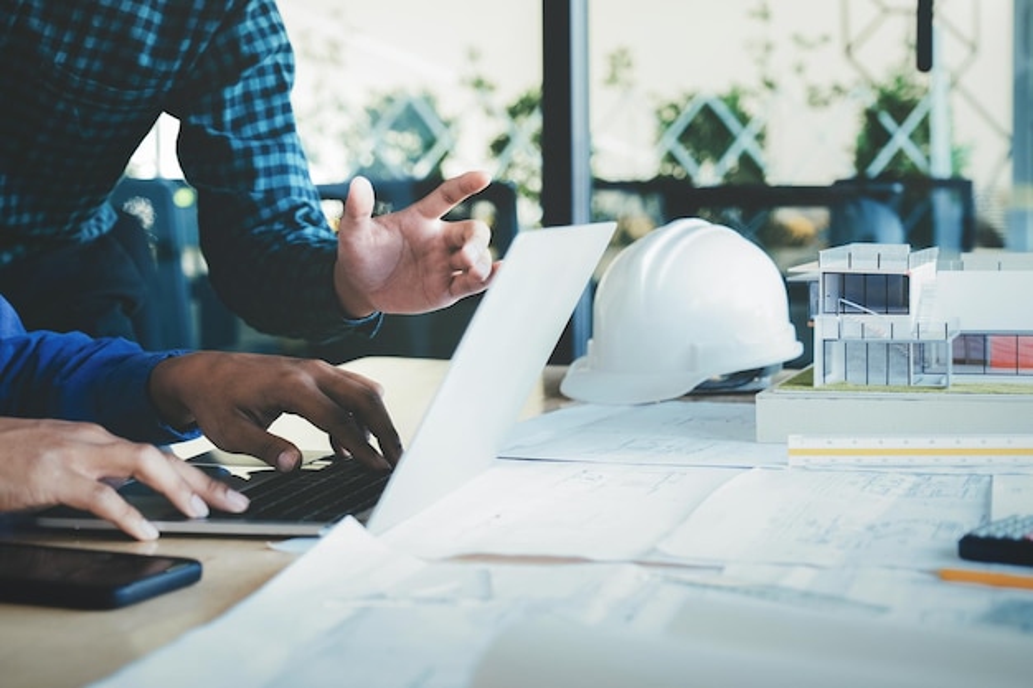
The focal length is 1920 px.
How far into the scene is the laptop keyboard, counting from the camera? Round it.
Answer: The depth is 1.4 m.
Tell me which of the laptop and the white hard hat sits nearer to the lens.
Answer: Going with the laptop.
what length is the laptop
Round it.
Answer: Best guess, 0.4 m.
